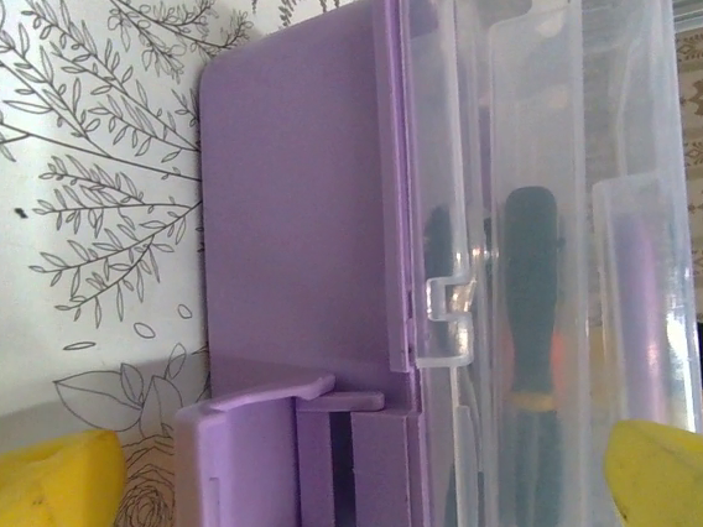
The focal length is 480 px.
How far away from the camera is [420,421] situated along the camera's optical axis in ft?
0.358

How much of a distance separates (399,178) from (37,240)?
82 mm

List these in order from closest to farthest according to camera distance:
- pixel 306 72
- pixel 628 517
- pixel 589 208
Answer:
pixel 628 517
pixel 589 208
pixel 306 72

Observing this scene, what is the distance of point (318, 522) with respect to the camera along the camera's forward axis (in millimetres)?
115

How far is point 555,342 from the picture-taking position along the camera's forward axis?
0.108 meters

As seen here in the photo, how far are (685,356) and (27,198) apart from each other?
0.145 meters

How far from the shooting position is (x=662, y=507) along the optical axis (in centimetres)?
7.7

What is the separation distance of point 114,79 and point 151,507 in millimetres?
115

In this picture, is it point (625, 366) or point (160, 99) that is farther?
point (160, 99)

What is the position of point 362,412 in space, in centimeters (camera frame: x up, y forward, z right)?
(-3.5, 11.3, 0.2)

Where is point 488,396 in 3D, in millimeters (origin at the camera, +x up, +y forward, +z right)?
(-31, 110, 32)

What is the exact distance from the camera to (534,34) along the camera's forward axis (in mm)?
116

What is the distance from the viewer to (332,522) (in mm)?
114

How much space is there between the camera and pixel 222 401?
0.098 m

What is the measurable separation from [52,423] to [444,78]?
11.9cm

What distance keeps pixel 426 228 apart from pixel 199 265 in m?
0.076

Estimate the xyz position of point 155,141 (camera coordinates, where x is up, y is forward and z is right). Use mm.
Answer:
(35, 139, -56)

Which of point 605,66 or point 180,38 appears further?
point 180,38

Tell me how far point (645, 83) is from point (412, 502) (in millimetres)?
108

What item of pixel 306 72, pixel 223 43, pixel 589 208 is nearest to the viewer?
pixel 589 208

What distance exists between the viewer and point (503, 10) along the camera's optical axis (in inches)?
4.66

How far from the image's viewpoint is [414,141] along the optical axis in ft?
0.378

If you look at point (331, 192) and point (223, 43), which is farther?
point (223, 43)
